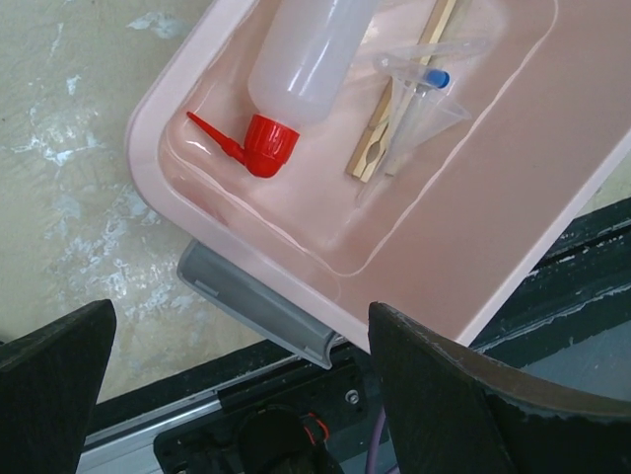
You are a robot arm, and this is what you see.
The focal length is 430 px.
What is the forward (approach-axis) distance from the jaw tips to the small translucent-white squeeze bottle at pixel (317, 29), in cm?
18.7
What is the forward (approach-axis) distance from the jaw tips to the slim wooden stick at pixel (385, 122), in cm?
21.3
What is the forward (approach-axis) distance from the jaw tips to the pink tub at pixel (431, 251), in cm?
11.0
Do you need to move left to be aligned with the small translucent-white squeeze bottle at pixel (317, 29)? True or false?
false
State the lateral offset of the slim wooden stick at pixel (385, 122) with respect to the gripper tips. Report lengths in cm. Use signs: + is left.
-10.6
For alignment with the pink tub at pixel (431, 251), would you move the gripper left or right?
right
